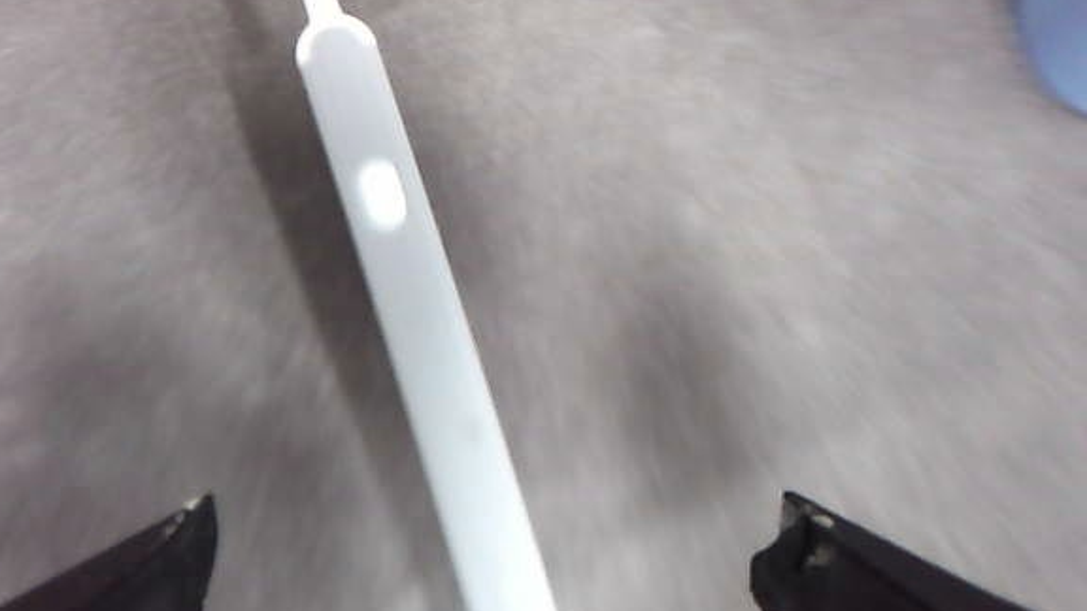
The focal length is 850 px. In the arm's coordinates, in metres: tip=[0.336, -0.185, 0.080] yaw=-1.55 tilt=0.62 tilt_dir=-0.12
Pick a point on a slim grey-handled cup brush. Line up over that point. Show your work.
Slim grey-handled cup brush: at (425, 340)
Going straight down, the gripper lands at: (473, 541)
Offset right in the picture ≈ -0.011 m
Offset up in the picture ≈ 0.044 m
Picture right, in the arm's axes = (cos(yaw), sin(yaw)) = (cos(-1.55), sin(-1.55)) = (0.021, -1.000)
Picture up, in the arm's axes = (-sin(yaw), cos(yaw)) = (1.000, 0.021)
Move = offset right × picture right + offset up × picture up = -0.011 × (0.021, -1.000) + 0.044 × (1.000, 0.021) = (0.044, 0.012) m
Target = tip + move = (0.336, -0.185) + (0.044, 0.012) = (0.380, -0.173) m
Distance to move = √(0.044² + 0.012²) = 0.046 m
Lined up to begin with (within 0.02 m)? 0.046 ≥ 0.02, so no
